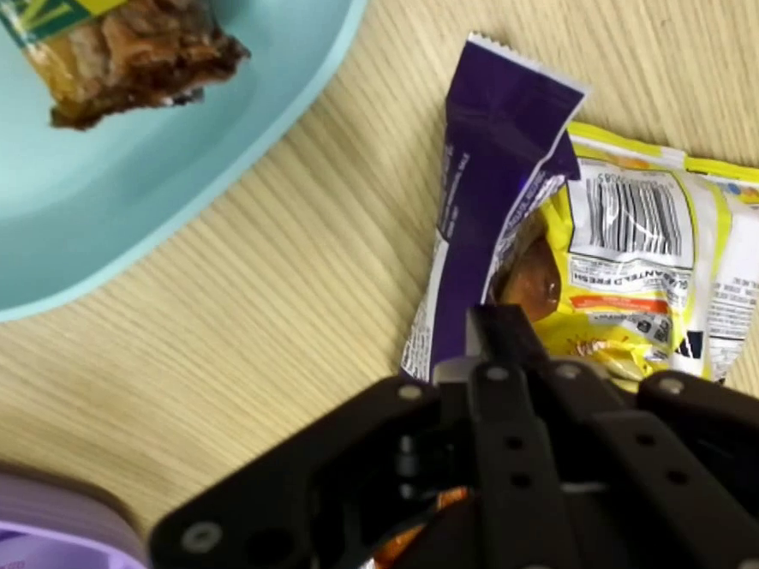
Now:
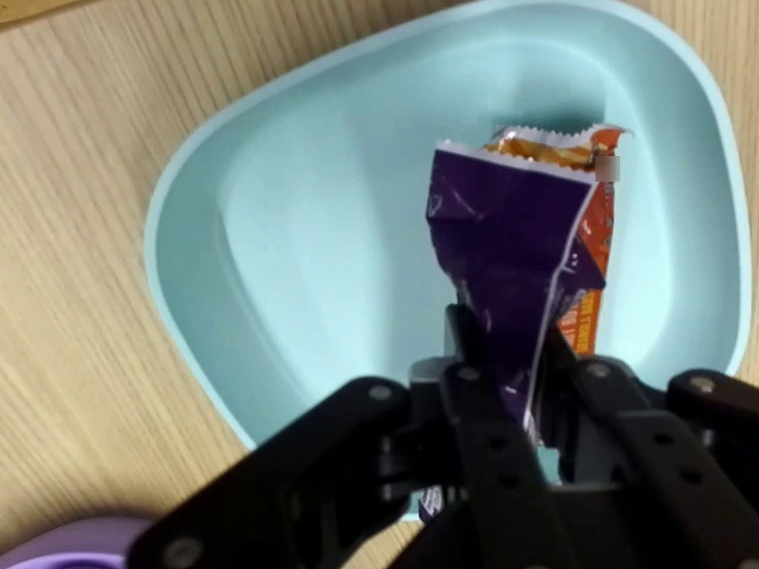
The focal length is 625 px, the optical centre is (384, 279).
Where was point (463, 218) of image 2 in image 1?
moved
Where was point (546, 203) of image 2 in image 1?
moved
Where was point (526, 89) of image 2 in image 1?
out of view
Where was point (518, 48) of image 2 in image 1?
out of view
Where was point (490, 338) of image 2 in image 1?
moved
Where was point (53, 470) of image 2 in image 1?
out of view
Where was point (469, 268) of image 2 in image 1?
moved
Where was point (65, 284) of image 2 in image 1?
out of view
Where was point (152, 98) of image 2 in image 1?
out of view
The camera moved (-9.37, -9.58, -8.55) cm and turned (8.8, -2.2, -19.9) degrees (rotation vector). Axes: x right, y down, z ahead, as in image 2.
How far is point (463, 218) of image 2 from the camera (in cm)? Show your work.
Same point in image 1: it moved, so can't triangulate
Depth ≈ 14.1 cm
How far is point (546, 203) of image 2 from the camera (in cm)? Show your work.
Same point in image 1: it moved, so can't triangulate
Depth ≈ 13.3 cm
